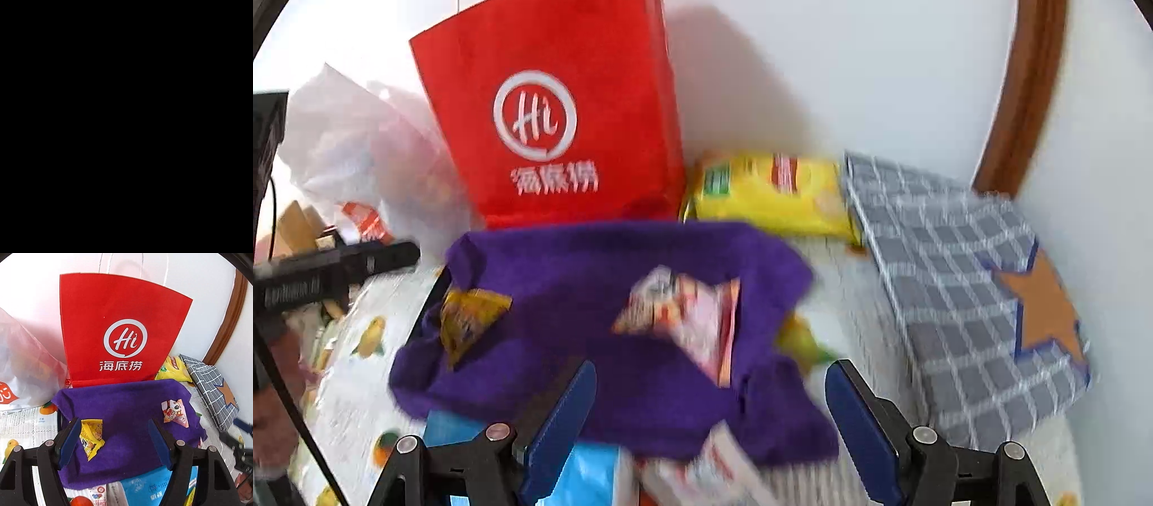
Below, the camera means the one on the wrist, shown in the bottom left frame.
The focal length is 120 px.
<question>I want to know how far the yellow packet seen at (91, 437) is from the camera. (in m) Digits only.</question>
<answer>0.180</answer>
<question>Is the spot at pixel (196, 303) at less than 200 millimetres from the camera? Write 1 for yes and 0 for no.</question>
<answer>0</answer>
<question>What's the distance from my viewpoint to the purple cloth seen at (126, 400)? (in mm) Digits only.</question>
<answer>303</answer>
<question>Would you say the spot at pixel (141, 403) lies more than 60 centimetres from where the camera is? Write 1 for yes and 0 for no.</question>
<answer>0</answer>
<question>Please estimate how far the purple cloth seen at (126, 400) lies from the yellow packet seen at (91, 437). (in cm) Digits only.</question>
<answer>14.3</answer>
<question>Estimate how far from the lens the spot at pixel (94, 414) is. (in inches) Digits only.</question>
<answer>10.2</answer>
